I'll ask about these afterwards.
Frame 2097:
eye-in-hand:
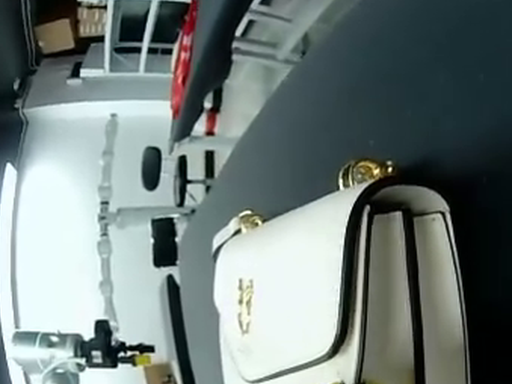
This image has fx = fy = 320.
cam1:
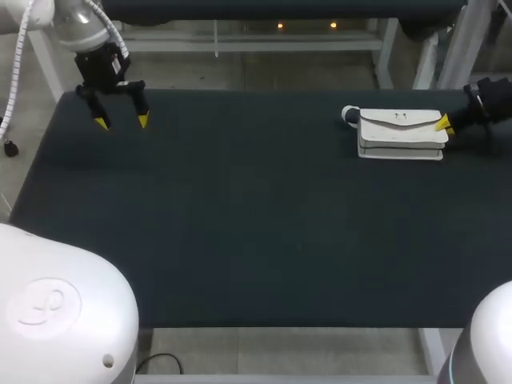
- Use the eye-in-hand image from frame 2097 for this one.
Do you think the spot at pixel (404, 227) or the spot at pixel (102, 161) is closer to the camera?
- I'd say the spot at pixel (404, 227).
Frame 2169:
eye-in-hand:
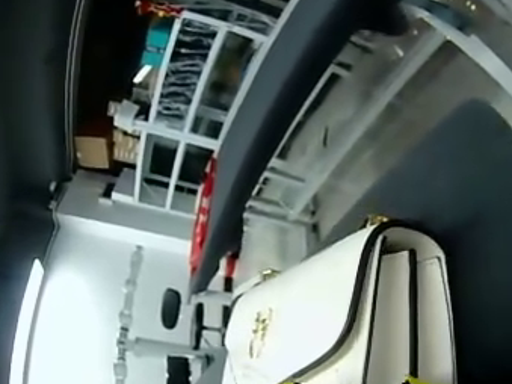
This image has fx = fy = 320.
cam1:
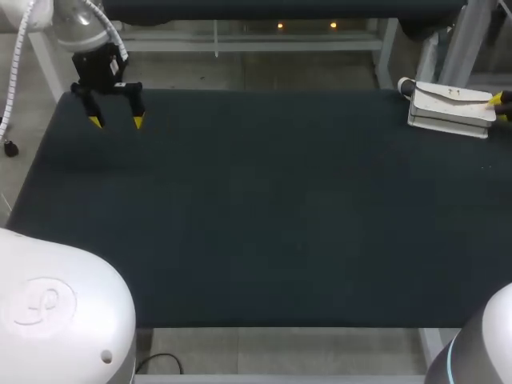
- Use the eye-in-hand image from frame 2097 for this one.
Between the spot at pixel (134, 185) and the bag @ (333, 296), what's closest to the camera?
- That's the bag @ (333, 296).
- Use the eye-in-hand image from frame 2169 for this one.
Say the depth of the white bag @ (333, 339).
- Its depth is about 0.4 feet.
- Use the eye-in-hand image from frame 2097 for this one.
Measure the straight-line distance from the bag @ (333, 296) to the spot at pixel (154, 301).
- Just about 11.1 feet.
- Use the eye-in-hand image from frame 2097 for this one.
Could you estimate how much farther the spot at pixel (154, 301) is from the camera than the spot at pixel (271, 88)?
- Roughly 2.5 feet.
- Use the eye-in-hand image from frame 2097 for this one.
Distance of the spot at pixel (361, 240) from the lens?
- I'd say 0.4 feet.
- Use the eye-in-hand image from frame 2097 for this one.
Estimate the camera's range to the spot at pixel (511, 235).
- Roughly 0.3 feet.
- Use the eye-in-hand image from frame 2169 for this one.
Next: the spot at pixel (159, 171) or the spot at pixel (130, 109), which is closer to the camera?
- The nearer one is the spot at pixel (130, 109).
